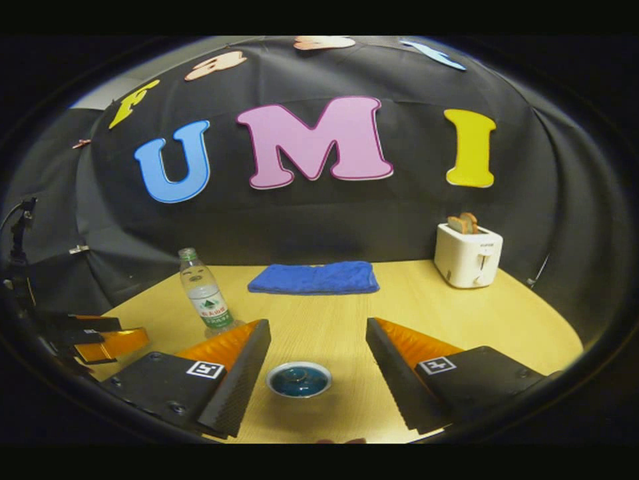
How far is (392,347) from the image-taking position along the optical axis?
9.5 cm

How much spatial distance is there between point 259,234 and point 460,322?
607 mm

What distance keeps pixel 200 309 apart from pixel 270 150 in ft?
1.49

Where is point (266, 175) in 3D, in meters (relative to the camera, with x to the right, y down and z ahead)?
(-0.141, -0.200, 0.508)

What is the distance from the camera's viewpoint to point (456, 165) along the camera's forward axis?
1.421ft

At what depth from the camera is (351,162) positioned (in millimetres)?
476

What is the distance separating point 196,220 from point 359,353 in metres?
0.65

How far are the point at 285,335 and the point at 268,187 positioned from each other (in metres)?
0.42

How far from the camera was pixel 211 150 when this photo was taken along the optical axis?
18.31 inches

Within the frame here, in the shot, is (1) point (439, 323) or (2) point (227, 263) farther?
(2) point (227, 263)

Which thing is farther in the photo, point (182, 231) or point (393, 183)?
point (182, 231)

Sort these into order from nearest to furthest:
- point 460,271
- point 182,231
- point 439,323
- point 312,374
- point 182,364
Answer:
point 182,364, point 312,374, point 439,323, point 460,271, point 182,231

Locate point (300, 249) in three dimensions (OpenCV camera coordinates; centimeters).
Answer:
(-5.8, 3.4, 62.4)

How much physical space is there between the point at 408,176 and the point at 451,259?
27.0 centimetres

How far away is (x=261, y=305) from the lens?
0.46 meters

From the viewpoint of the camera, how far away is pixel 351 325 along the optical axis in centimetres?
36.0

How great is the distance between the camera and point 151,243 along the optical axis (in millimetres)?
572

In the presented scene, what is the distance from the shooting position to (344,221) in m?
0.57

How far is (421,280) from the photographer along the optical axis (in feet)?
1.60

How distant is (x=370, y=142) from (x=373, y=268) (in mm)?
414

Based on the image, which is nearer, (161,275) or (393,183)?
(393,183)

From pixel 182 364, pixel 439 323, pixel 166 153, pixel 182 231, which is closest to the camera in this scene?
pixel 182 364

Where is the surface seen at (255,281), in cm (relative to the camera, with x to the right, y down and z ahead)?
(-18.5, 13.5, 55.5)
